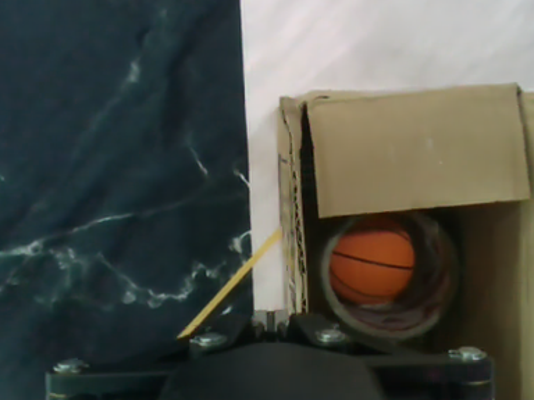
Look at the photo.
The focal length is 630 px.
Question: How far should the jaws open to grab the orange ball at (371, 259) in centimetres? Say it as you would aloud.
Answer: Five centimetres

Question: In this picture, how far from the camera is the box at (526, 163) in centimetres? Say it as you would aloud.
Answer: Thirty-one centimetres

